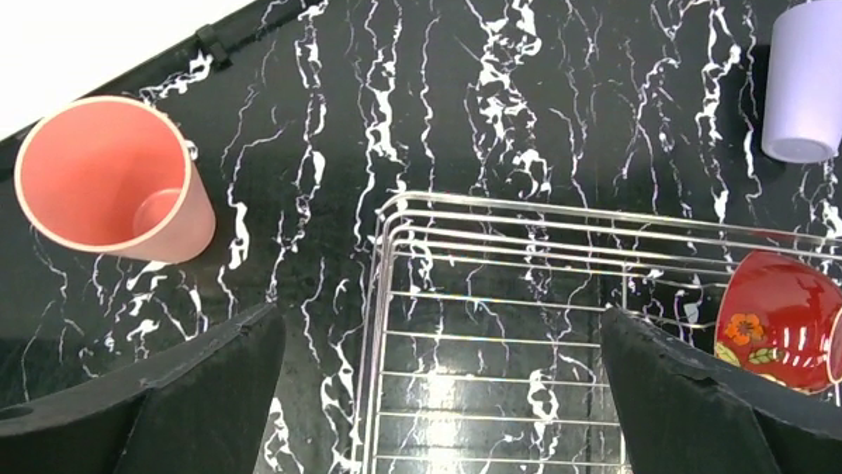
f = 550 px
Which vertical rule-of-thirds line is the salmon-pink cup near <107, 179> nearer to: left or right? left
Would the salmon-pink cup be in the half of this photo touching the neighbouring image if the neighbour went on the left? yes
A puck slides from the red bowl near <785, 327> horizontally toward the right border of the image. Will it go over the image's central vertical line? no
